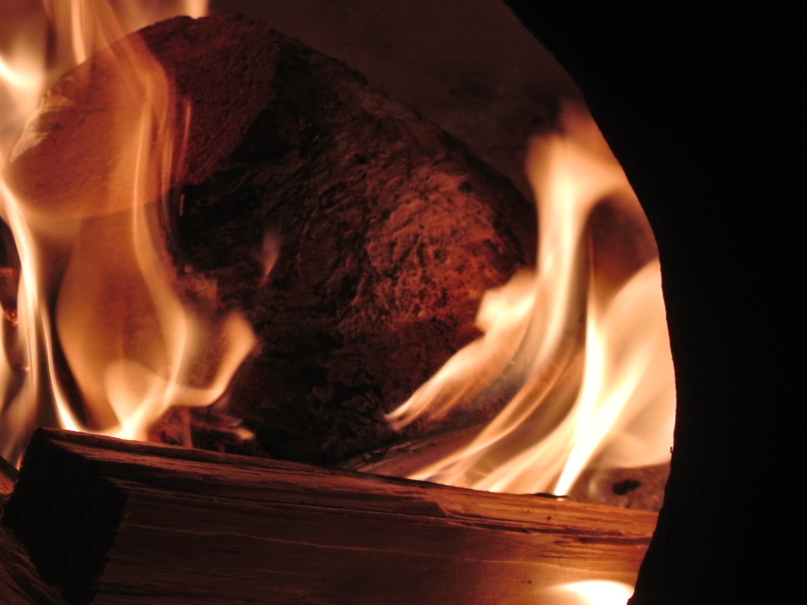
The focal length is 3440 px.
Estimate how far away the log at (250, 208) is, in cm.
137.2
